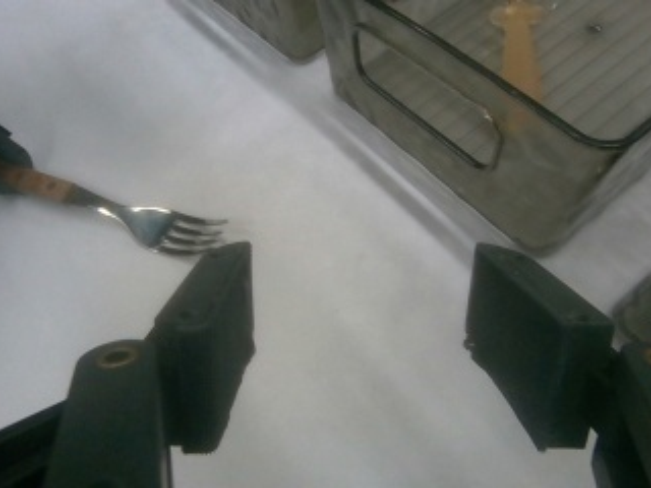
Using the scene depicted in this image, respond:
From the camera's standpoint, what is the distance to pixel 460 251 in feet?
0.65

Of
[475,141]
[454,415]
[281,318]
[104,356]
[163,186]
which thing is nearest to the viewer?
[104,356]

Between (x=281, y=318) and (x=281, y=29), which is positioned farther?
(x=281, y=29)

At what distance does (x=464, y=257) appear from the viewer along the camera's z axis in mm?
197

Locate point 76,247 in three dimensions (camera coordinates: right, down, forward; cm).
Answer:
(-13.4, 0.2, 23.4)

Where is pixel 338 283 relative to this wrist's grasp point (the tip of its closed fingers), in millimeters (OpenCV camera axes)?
(-2, 9, 88)

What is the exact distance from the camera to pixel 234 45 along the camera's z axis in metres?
0.29

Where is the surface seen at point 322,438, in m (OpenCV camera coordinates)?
(-0.001, 0.076, 0.172)

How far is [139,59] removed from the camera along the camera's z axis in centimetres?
29.9

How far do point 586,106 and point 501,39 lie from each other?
0.06 m

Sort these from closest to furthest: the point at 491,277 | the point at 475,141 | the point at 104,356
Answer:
the point at 104,356 < the point at 491,277 < the point at 475,141

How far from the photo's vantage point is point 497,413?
0.546ft

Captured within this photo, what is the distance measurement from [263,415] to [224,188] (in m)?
0.12

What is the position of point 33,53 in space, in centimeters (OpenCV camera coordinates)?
(-21.5, -14.0, 32.0)

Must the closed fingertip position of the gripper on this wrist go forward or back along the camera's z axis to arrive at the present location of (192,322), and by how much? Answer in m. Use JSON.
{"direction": "back", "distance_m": 0.043}

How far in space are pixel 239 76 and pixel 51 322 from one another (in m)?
0.18

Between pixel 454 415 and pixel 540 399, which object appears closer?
pixel 540 399

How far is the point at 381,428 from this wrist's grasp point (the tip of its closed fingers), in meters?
0.09

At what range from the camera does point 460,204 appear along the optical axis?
0.21m

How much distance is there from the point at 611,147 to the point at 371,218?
4.22 inches

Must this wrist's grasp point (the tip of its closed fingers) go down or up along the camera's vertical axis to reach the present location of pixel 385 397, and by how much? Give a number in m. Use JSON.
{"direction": "down", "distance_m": 0.052}

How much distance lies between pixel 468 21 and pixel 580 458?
234mm

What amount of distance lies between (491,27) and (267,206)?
16.9 centimetres

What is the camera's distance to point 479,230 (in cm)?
20.2

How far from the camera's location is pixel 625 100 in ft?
0.72

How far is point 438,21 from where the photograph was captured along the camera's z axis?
267 mm

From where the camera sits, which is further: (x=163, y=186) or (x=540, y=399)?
(x=163, y=186)
